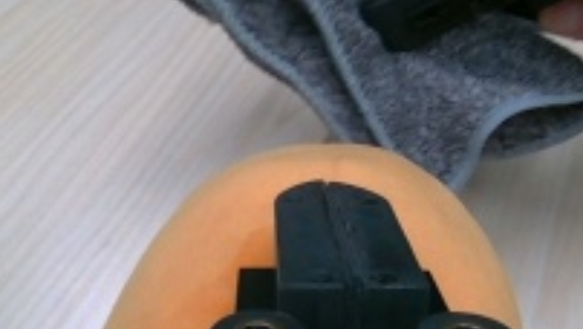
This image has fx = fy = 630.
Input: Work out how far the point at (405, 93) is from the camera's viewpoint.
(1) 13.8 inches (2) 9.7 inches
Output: (2)
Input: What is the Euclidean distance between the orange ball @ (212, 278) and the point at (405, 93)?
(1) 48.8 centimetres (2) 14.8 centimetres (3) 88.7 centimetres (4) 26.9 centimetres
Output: (2)
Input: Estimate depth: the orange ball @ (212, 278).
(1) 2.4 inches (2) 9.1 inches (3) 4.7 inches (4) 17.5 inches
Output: (3)
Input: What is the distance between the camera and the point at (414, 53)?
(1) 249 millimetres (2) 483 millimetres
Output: (1)
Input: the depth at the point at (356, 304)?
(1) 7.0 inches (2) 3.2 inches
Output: (2)
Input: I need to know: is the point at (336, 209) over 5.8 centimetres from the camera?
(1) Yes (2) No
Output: (1)
